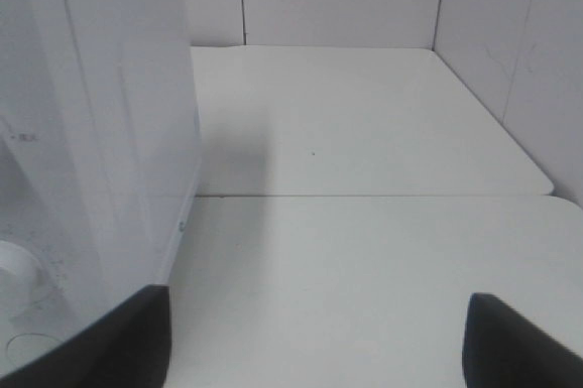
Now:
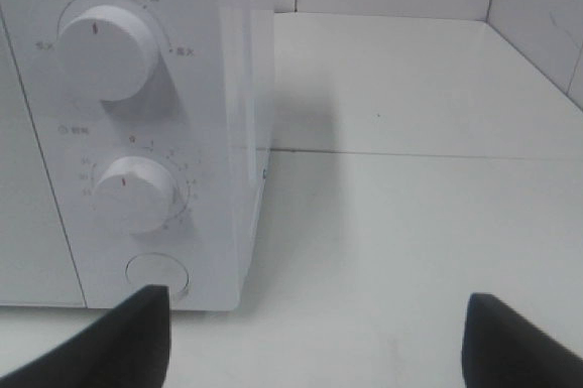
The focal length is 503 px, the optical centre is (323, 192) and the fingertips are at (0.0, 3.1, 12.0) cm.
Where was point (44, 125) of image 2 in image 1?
out of view
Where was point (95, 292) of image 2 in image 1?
out of view
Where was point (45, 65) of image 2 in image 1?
out of view
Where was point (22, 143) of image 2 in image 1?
out of view
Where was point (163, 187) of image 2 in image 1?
[21, 272]
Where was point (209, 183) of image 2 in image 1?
[76, 262]
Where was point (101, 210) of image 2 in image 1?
out of view
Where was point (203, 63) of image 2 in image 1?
[49, 148]
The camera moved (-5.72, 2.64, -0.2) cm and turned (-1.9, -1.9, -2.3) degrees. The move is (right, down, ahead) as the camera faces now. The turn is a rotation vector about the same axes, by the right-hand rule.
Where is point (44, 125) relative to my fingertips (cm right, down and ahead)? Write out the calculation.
Same point in image 1: out of view, so can't triangulate
Depth by eye ≈ 24.6 cm
Right of the camera ≈ -13.4 cm
Down from the camera ≈ -3.3 cm
From the fingertips = (right, down, depth) - fingertips = (-13.4, -3.3, 24.6) - (0.0, 3.1, 12.0) = (-13.4, -6.4, 12.6) cm
Between the fingers? no
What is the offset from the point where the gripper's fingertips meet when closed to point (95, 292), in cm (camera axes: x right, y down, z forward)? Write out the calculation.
Same point in image 1: out of view, so can't triangulate
Depth by eye ≈ 30.5 cm
Right of the camera = (x - centre x) × depth / focal length = (95 - 323) × 30.5 / 503 = -13.8 cm
Down from the camera = (y - centre y) × depth / focal length = (292 - 192) × 30.5 / 503 = 6.1 cm
From the fingertips = (right, down, depth) - fingertips = (-13.8, 6.1, 30.5) - (0.0, 3.1, 12.0) = (-13.8, 3.0, 18.5) cm
Between the fingers? no
